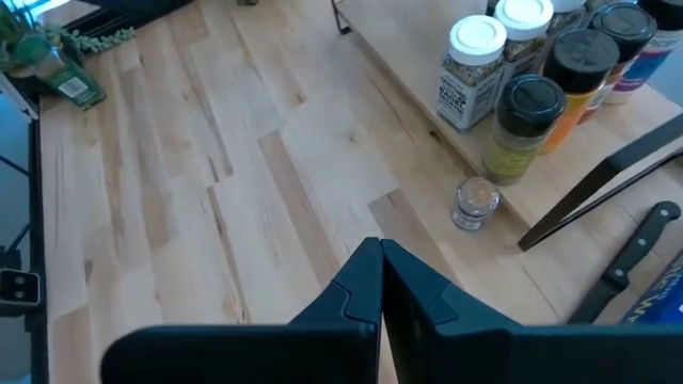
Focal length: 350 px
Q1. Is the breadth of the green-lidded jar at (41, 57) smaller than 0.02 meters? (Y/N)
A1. N

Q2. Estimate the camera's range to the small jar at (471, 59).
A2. 0.278 meters

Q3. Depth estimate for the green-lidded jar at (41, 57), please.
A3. 0.481 meters

